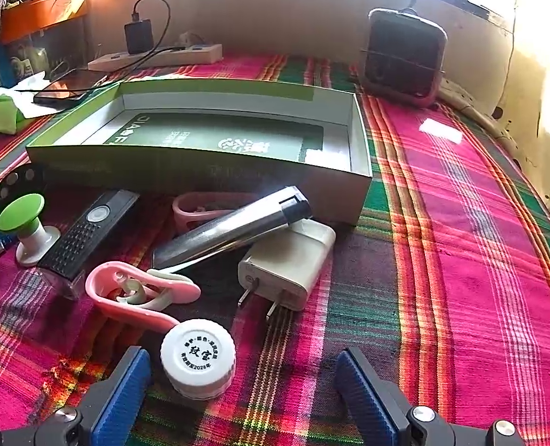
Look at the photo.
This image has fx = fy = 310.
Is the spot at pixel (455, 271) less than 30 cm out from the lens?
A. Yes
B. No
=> A
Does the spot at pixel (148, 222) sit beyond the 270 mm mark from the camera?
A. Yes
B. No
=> B
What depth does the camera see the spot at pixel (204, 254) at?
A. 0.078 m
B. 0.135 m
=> B
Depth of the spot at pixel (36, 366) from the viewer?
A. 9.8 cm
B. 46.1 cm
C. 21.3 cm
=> A
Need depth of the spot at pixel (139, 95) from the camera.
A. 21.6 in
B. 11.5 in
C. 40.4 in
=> B
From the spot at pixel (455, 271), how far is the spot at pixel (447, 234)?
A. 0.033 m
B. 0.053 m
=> A
